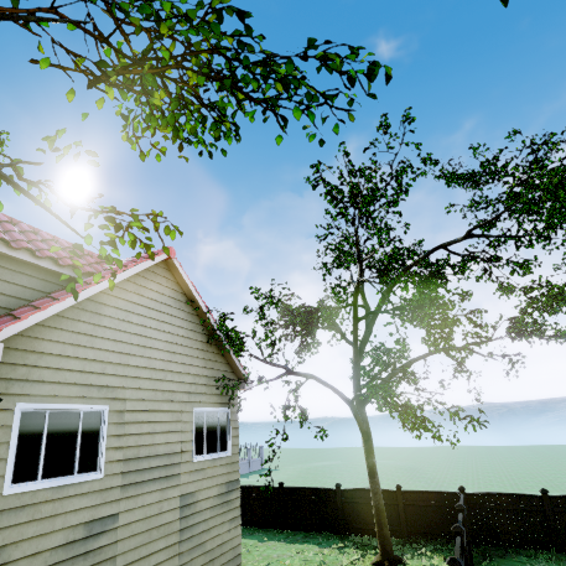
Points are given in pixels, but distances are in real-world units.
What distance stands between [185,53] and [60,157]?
6.78 ft

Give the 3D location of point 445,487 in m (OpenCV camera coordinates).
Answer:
(11.92, 15.23, 29.90)

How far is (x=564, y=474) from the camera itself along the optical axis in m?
34.8

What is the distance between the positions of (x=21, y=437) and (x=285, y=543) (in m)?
14.2

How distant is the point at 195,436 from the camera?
10.6m

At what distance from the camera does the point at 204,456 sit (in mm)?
10797

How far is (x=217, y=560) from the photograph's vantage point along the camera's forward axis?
10434mm

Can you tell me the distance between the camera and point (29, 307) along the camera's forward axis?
6776 mm

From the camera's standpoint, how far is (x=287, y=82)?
402 centimetres

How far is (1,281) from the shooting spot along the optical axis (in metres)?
6.97

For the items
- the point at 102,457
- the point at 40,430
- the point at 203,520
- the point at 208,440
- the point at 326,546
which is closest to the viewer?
the point at 40,430

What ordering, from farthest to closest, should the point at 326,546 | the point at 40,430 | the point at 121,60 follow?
the point at 326,546 > the point at 40,430 > the point at 121,60

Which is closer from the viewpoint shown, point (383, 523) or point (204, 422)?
point (204, 422)

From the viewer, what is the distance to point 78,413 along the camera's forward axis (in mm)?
7466

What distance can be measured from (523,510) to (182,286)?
1547cm

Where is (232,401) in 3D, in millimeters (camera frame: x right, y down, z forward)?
(-1683, 3854, 12620)

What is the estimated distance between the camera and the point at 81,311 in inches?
311

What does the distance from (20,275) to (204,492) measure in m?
7.24

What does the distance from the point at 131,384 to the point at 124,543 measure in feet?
10.4

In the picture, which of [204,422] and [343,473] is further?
[343,473]

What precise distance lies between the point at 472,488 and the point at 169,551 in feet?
90.8

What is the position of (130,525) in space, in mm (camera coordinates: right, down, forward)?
(-3225, 5112, 8034)

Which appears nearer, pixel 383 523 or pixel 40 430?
pixel 40 430
